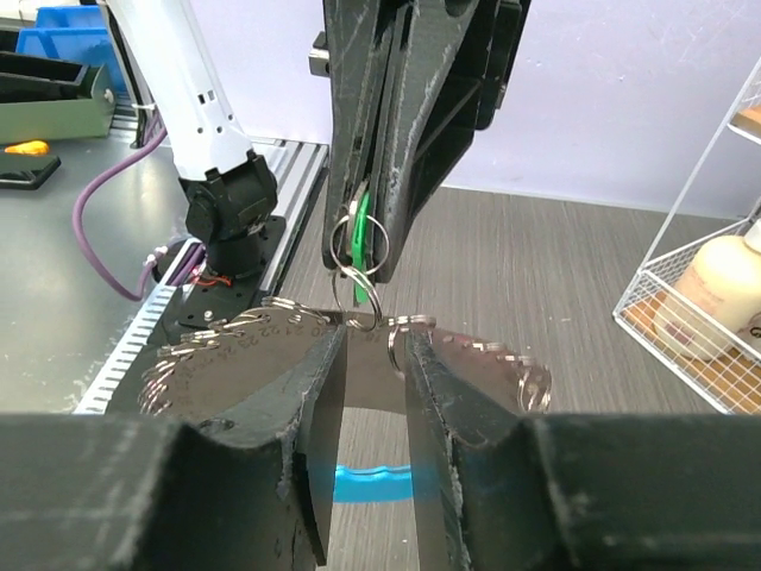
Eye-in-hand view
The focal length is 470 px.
the cream bottle at (719,280) L/R of the jaws - right
fingertip approach distance the cream bottle at (719,280) - 8 in
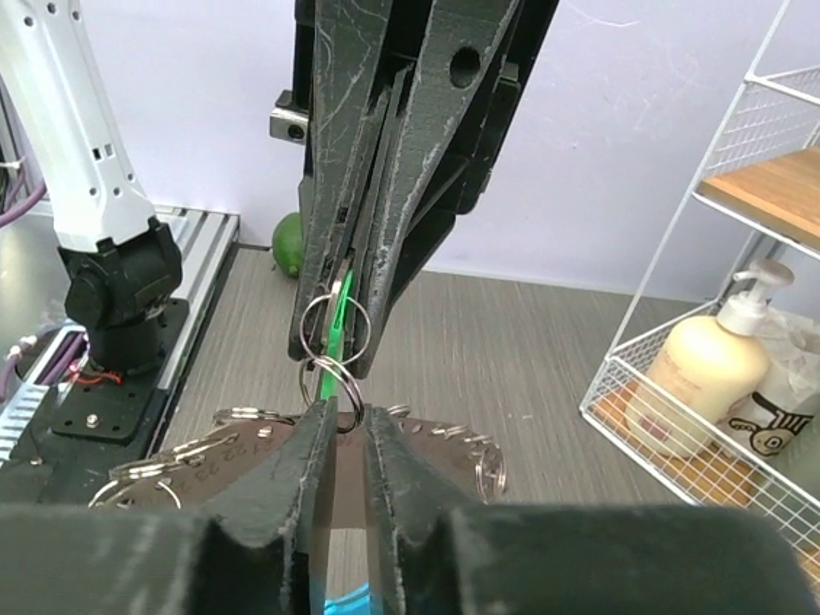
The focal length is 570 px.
the cream bottle at (711,361) L/R of the jaws - right
fingertip approach distance the cream bottle at (711,361) - 8 in
